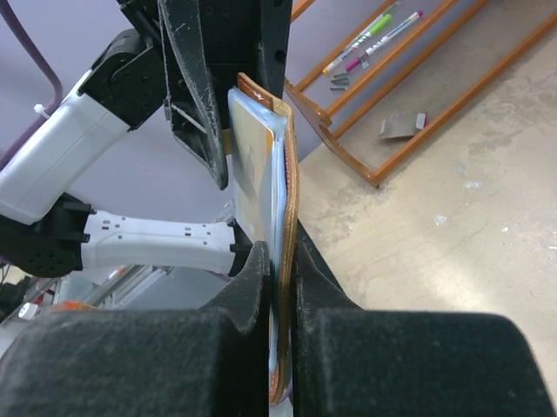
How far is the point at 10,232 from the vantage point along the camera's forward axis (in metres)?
0.364

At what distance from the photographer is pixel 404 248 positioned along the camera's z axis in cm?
51.1

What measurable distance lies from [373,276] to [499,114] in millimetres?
327

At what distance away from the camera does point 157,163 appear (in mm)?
705

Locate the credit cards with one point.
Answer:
(251, 165)

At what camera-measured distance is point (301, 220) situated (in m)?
0.671

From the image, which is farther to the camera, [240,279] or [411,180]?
[411,180]

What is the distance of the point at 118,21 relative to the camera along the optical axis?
1.748 feet

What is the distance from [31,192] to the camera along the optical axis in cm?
35.1

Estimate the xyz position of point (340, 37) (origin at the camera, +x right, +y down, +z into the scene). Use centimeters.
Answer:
(10.9, -34.0, 65.7)

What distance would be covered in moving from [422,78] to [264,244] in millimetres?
659

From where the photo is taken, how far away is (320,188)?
68.4 centimetres

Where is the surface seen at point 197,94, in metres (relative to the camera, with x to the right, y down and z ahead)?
(-0.050, -0.069, 0.198)

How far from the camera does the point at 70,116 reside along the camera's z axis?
12.13 inches

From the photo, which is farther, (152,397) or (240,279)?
(240,279)

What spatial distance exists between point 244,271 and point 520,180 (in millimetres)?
493

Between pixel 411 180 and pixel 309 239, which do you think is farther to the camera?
pixel 309 239

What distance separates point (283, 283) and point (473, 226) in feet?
1.463
